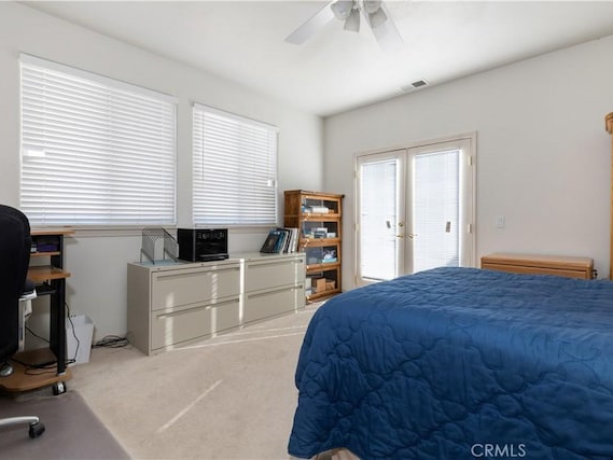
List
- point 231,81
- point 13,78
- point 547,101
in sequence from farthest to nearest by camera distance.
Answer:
point 231,81 > point 547,101 > point 13,78

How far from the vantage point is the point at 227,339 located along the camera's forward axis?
2949mm

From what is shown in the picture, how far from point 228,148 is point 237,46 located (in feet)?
3.56

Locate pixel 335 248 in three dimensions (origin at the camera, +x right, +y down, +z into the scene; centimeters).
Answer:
(42, 26, 461)

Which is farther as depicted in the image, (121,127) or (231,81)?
(231,81)

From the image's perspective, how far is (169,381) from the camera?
7.16 ft

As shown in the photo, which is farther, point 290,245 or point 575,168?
point 290,245

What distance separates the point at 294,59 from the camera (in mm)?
3052

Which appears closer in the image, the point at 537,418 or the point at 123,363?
the point at 537,418

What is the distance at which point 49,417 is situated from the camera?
1785 millimetres

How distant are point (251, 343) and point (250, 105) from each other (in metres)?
2.67

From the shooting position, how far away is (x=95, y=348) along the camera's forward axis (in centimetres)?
272

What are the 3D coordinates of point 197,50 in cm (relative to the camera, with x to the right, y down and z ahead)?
(-98, -163, 295)

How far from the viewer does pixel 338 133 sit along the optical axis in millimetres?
4616

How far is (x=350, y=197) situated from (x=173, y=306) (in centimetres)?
269

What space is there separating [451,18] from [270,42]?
1.45m

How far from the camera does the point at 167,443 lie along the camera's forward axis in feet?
5.18

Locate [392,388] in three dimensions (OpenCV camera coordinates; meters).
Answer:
(0.30, 0.56, 1.12)

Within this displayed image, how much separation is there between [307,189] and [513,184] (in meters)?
2.49

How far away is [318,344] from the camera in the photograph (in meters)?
1.33

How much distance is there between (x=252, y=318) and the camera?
3.34m

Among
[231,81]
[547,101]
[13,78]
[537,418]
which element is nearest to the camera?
[537,418]

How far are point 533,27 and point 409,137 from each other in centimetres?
154
